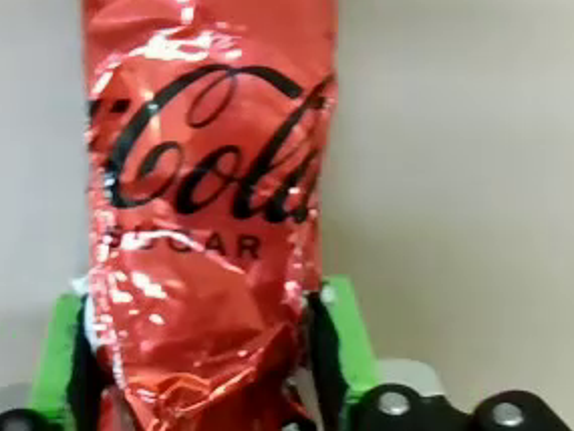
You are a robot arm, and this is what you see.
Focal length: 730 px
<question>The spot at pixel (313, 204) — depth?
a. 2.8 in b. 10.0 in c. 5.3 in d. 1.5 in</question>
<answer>c. 5.3 in</answer>
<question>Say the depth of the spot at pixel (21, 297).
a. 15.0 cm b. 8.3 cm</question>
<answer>a. 15.0 cm</answer>
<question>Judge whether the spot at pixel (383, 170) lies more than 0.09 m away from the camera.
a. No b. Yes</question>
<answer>b. Yes</answer>
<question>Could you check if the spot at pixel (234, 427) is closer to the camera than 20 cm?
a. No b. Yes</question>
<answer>b. Yes</answer>
